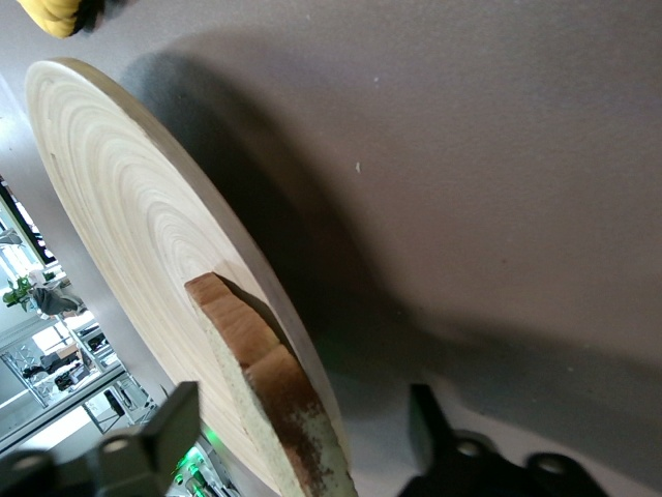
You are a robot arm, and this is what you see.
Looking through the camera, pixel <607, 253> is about 9.1 centimeters away.
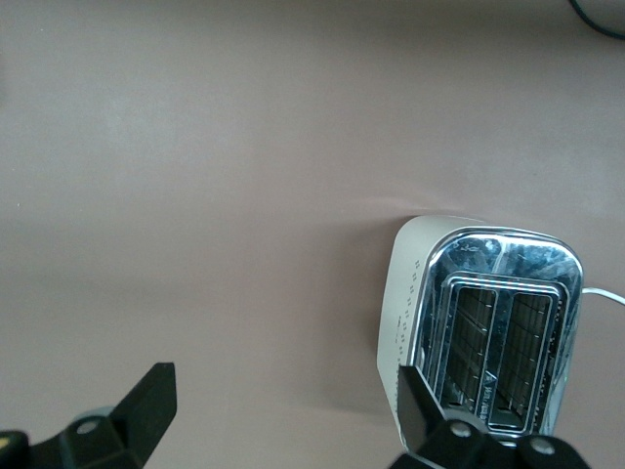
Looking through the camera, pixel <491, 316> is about 35.3 centimeters away.
